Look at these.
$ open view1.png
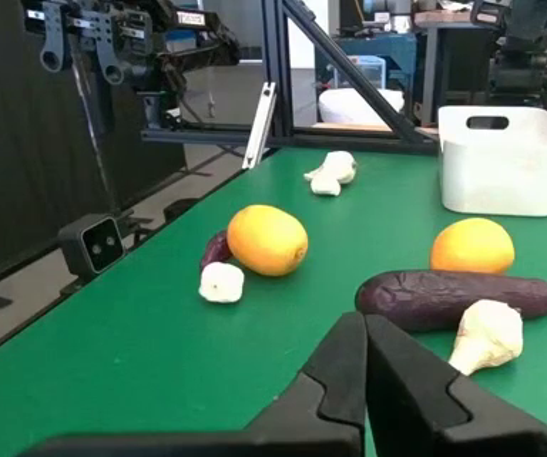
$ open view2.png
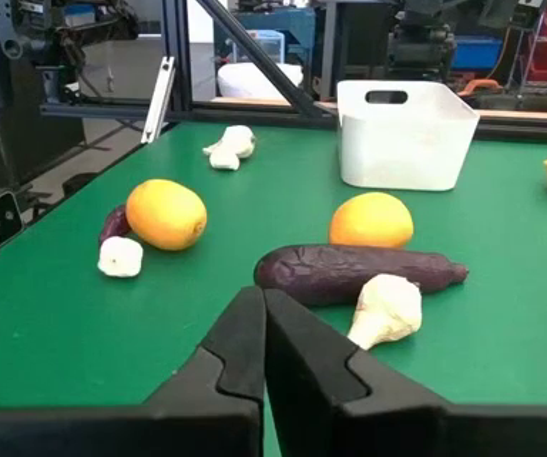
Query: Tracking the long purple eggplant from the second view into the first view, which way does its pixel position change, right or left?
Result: right
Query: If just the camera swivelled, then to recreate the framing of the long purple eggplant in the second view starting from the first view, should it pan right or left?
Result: right
